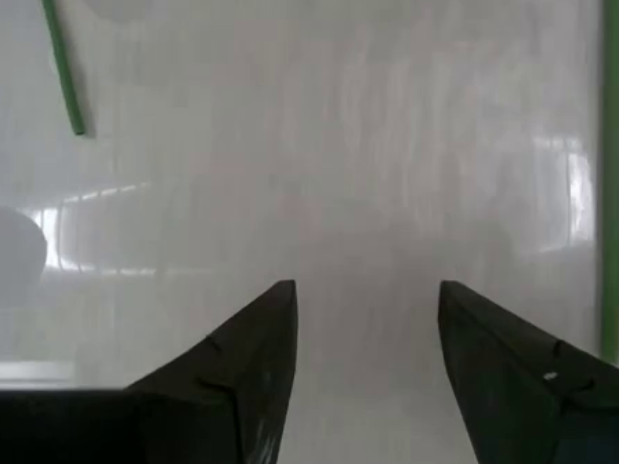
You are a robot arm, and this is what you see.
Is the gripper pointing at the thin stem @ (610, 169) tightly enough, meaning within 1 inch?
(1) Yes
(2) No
(2) No
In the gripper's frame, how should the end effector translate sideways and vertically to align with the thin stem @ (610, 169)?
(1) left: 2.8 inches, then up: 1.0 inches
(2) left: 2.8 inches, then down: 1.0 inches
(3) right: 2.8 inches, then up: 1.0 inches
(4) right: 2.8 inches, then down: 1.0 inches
(3) right: 2.8 inches, then up: 1.0 inches
